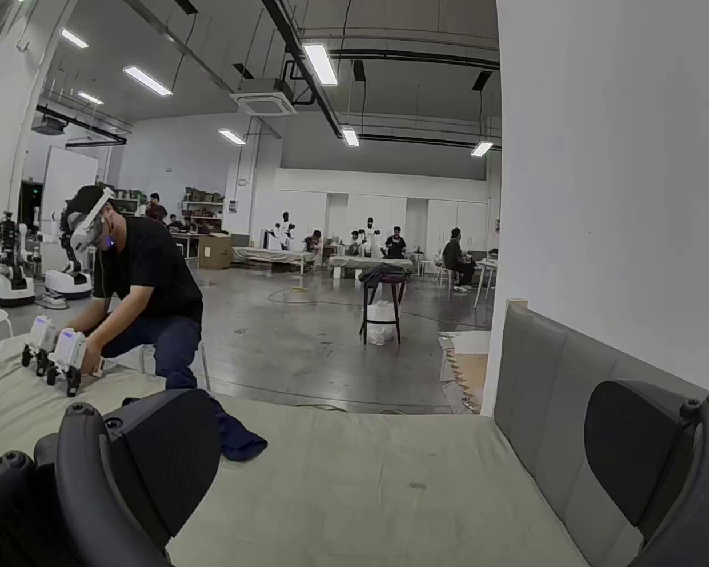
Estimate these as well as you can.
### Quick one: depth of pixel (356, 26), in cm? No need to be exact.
515 cm

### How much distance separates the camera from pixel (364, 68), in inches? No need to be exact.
277 in

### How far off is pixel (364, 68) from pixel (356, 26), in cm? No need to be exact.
191 cm

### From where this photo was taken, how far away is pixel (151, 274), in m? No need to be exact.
1.17 m

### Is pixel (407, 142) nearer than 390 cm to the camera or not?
No

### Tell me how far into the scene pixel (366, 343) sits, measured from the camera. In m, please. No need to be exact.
3.20 m

